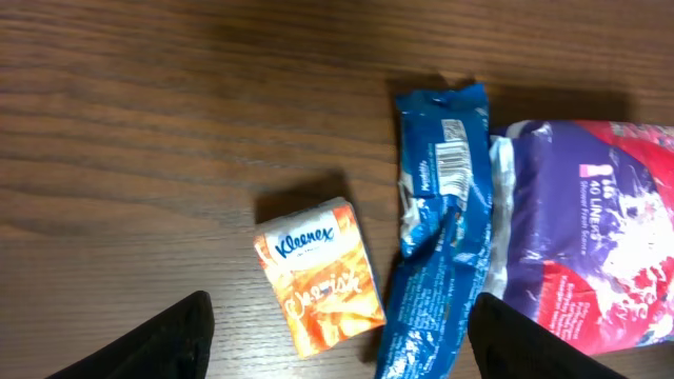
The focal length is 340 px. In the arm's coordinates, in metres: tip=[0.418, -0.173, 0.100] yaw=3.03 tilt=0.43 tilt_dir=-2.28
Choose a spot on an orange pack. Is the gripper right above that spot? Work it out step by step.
Orange pack: pixel (310, 247)
Where the gripper would land: (298, 242)
Error right in the image ≈ 0.005 m
Error up in the image ≈ -0.003 m
Image right, in the arm's axes = (cos(yaw), sin(yaw)) = (cos(3.03), sin(3.03)) = (-0.994, 0.111)
Image up, in the arm's axes = (-sin(yaw), cos(yaw)) = (-0.111, -0.994)
Move = error right * image right + error up * image up = 0.005 * (-0.994, 0.111) + (-0.003) * (-0.111, -0.994) = (-0.005, 0.004) m
Target = tip + move = (0.418, -0.173) + (-0.005, 0.004) = (0.413, -0.169) m
Distance to move = sqrt((-0.005)^2 + 0.004^2) = 0.006 m
Lined up (within 0.02 m)? 0.006 < 0.02, so yes
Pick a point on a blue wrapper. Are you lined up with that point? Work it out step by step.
Blue wrapper: pixel (445, 170)
Where the gripper would land: (298, 242)
Error right in the image ≈ 0.076 m
Error up in the image ≈ 0.036 m
Image right, in the arm's axes = (cos(yaw), sin(yaw)) = (cos(3.03), sin(3.03)) = (-0.994, 0.111)
Image up, in the arm's axes = (-sin(yaw), cos(yaw)) = (-0.111, -0.994)
Move = error right * image right + error up * image up = 0.076 * (-0.994, 0.111) + 0.036 * (-0.111, -0.994) = (-0.080, -0.027) m
Target = tip + move = (0.418, -0.173) + (-0.080, -0.027) = (0.338, -0.200) m
Distance to move = sqrt((-0.080)^2 + (-0.027)^2) = 0.084 m
Lined up (within 0.02 m)? 0.084 >= 0.02, so no
